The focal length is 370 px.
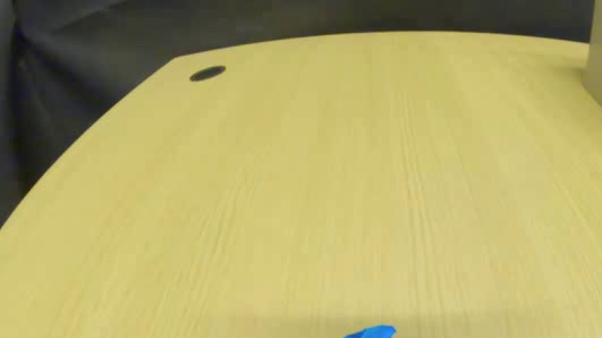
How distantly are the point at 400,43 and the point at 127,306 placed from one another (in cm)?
53.6

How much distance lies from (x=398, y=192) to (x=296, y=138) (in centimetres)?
12.0

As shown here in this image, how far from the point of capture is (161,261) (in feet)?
0.742

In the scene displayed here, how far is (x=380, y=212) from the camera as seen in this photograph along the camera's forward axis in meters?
0.228

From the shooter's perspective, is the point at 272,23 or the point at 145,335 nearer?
the point at 145,335

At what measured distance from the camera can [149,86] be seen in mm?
571

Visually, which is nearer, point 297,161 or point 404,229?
point 404,229

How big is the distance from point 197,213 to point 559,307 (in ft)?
0.809

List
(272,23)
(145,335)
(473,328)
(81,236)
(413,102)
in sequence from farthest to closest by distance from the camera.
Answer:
1. (272,23)
2. (413,102)
3. (81,236)
4. (145,335)
5. (473,328)

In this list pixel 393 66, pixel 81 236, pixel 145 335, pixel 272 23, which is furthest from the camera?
pixel 272 23

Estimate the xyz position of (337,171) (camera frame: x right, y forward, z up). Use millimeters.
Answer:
(27, 274, -2)

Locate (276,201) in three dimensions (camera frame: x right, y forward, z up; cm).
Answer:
(-1.8, 25.7, -2.6)

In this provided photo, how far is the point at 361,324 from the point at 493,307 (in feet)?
0.230

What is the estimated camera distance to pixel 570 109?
311mm

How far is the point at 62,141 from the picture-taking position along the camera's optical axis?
3.181ft

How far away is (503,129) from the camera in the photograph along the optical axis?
0.292 metres

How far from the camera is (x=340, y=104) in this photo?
0.373m

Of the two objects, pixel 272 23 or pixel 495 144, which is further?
pixel 272 23

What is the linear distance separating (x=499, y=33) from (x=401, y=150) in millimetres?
527

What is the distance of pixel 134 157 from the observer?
360 mm

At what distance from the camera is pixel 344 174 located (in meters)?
0.270

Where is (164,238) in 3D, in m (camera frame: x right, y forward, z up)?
(-0.100, 0.245, -0.053)

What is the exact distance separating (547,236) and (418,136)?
0.492 ft
